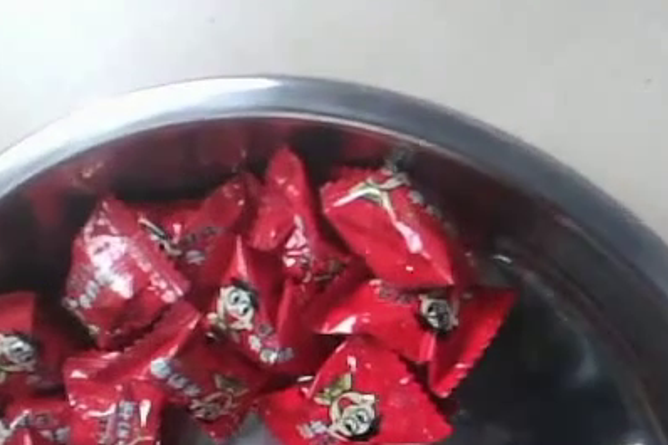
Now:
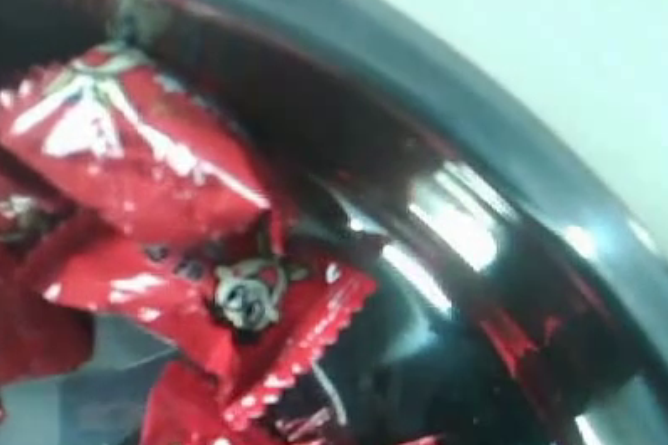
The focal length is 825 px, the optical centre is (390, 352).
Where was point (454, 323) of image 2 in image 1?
[573, 336]
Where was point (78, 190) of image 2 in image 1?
[359, 249]
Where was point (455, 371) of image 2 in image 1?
[575, 369]
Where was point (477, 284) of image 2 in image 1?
[587, 310]
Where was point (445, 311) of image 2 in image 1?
[568, 328]
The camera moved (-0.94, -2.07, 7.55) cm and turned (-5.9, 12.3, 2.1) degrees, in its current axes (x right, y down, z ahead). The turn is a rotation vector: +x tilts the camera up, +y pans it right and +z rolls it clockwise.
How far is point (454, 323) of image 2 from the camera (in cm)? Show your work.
In image 1: (573, 336)
Lens distortion: small
Corrected for the turn = (573, 336) rotated by (5.9, -12.3, -2.1) degrees = (391, 248)
Disparity in y = 248 − 323 = -75 px
Pixels from centre = 248 − 352 = -104 px
Depth = (focal length × move down − pixels from centre × move ahead) / disparity = (825 × (-2.07) − (-104) × 7.55) / (-75) = (-1707.75 − (-785.2)) / (-75) = -922.55 / (-75) = 12.3 cm
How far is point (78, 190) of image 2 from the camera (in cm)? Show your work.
In image 1: (359, 249)
Lens distortion: small
Corrected for the turn = (359, 249) rotated by (5.9, -12.3, -2.1) degrees = (169, 161)
Disparity in x = 169 − 78 = 91 px
Pixels from centre = 169 − 390 = -221 px
Depth = (focal length × move right − pixels from centre × move ahead) / disparity = (825 × (-0.94) − (-221) × 7.55) / 91 = (-775.5 − (-1668.55)) / 91 = 893.05 / 91 = 9.8 cm
